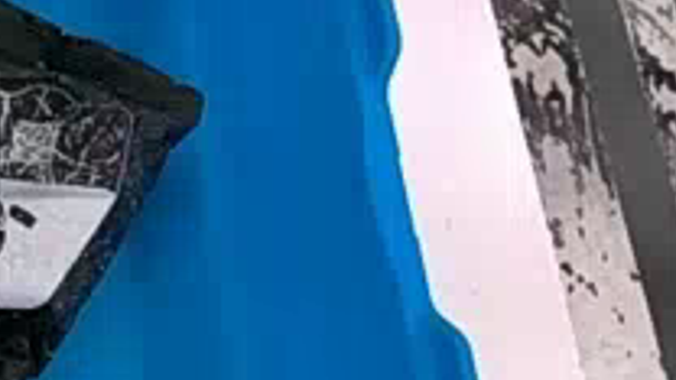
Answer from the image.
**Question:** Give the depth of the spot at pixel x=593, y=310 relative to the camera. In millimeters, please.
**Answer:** I'd say 1773 millimeters.

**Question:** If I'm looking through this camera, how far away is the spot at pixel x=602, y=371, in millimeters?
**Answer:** Around 1725 millimeters.

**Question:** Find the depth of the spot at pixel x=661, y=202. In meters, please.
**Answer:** Close to 2.157 meters.

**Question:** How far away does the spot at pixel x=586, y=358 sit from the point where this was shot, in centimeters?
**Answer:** Maybe 169.8 centimeters.

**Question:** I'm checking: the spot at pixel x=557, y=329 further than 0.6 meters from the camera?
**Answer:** No.

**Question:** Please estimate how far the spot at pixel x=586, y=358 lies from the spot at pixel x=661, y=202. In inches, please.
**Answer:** Roughly 26.1 inches in a straight line.

